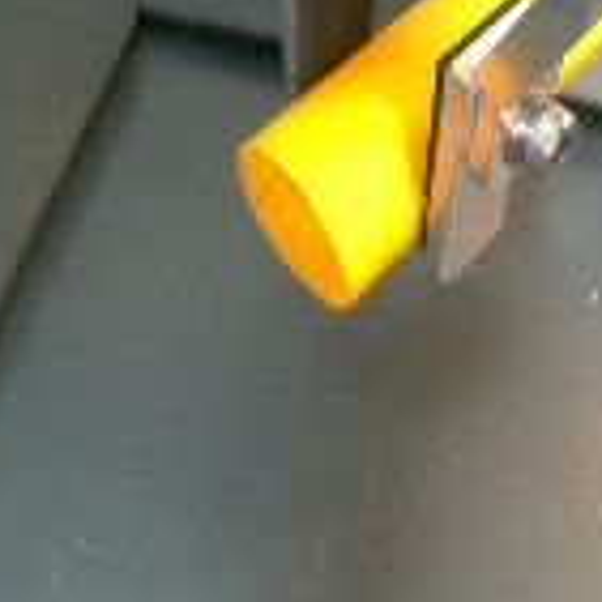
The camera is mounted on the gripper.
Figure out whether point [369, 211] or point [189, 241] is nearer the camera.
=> Point [369, 211].
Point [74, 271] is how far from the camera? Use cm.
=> Approx. 20.8 centimeters.
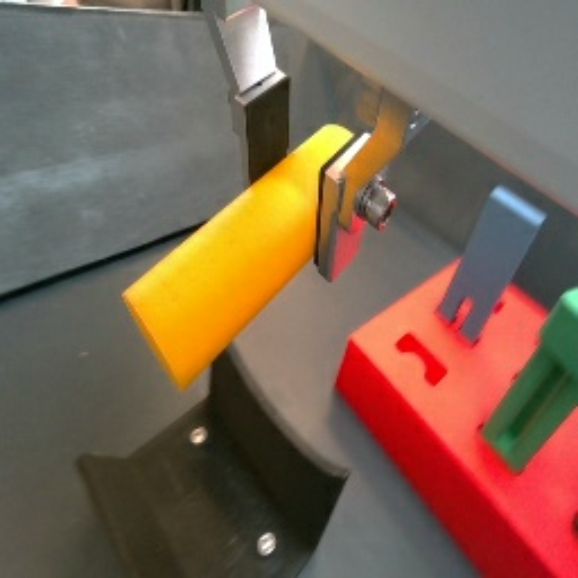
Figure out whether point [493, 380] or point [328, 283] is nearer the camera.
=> Point [493, 380].
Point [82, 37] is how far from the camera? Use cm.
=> Approx. 38.0 centimeters.
